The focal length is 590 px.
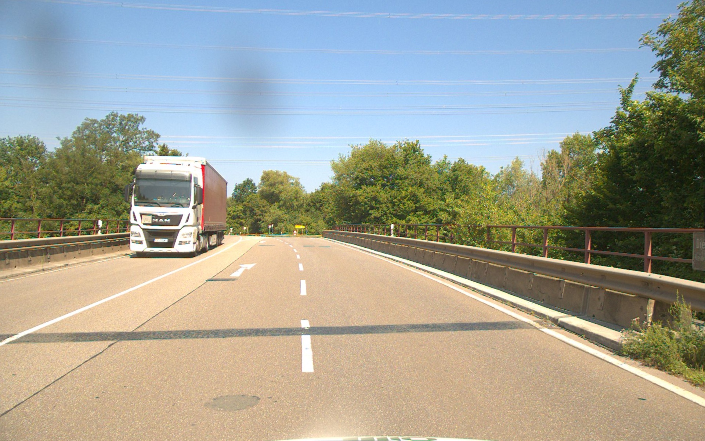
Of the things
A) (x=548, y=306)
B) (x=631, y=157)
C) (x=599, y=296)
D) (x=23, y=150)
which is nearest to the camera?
(x=599, y=296)

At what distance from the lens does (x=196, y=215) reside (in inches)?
953

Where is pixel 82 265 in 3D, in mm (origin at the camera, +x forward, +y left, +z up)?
(19148, 8908, -1491)

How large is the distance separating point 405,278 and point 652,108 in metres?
6.84

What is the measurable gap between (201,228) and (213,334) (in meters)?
18.4

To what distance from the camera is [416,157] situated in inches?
2651

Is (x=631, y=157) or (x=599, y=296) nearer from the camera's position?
(x=599, y=296)

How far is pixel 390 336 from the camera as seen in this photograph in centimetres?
776

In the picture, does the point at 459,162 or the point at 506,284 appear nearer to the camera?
the point at 506,284

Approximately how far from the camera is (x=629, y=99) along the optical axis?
543 inches

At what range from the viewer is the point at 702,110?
11.0 meters

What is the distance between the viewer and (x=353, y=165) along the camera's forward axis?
2566 inches

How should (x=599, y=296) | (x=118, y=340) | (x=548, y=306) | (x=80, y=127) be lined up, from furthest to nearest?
(x=80, y=127), (x=548, y=306), (x=599, y=296), (x=118, y=340)

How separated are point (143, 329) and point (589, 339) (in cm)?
601

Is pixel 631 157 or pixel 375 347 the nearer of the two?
pixel 375 347

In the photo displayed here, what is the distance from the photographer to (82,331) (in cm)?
803

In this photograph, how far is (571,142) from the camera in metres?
68.7

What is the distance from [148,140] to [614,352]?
6045 centimetres

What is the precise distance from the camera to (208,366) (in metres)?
6.15

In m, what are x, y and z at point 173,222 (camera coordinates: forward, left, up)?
(23.87, 7.45, -0.21)

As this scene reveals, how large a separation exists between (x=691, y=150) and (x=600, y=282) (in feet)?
16.8

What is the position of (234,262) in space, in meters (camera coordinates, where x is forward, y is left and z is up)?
(21.02, 4.41, -1.54)

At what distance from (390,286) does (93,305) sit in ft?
20.2
